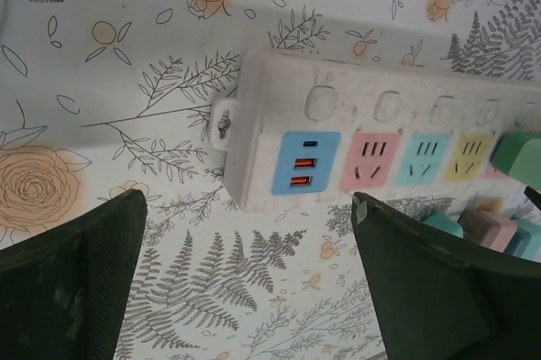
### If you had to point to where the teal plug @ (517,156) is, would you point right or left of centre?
right

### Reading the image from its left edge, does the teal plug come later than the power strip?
yes

